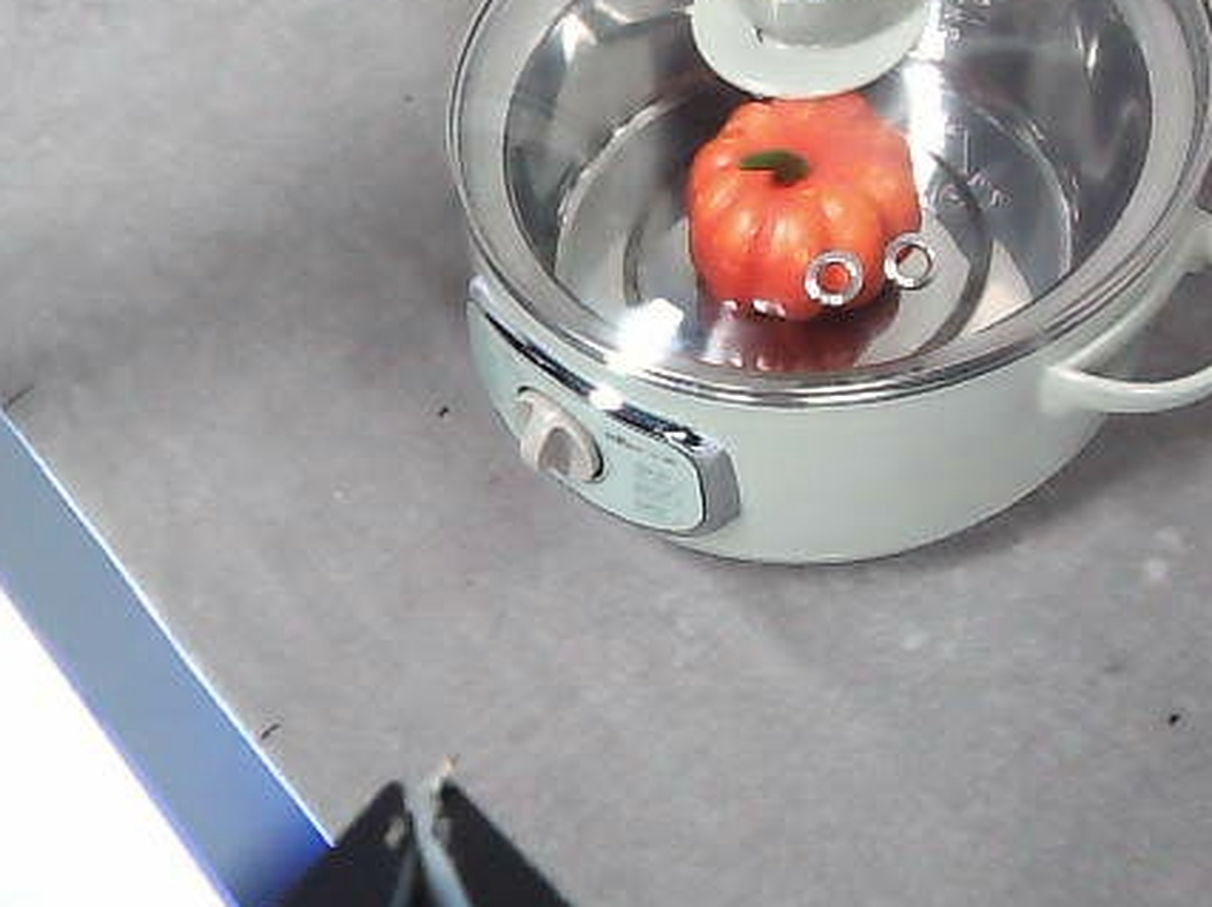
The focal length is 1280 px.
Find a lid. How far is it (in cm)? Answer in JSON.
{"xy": [627, 61], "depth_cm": 50.5}
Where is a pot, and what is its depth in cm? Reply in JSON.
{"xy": [829, 476], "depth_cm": 40.7}
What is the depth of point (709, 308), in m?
0.495
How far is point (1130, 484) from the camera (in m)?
0.479
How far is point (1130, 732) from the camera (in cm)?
44.5
